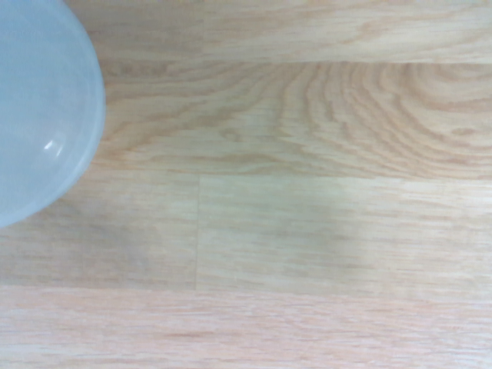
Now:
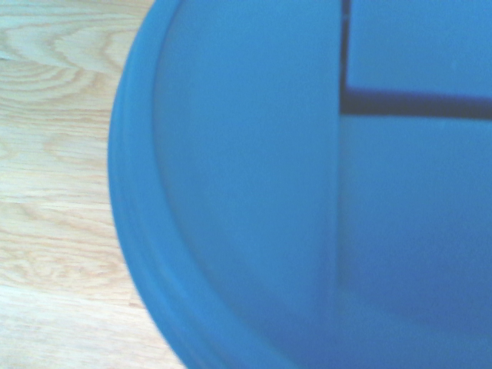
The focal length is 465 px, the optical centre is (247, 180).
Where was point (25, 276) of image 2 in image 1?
out of view
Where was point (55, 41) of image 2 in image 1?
out of view
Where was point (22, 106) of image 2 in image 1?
out of view
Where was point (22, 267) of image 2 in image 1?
out of view
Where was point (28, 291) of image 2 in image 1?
out of view
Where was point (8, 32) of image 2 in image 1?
out of view
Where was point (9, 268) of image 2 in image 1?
out of view
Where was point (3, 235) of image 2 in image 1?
out of view
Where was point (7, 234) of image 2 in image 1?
out of view
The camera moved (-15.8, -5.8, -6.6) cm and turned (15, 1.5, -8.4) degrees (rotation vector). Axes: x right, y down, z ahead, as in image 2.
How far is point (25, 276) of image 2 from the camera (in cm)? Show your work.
In image 1: out of view, so can't triangulate
Estimated depth ≈ 29.6 cm
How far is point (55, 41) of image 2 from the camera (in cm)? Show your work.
In image 1: out of view, so can't triangulate
Estimated depth ≈ 35.0 cm
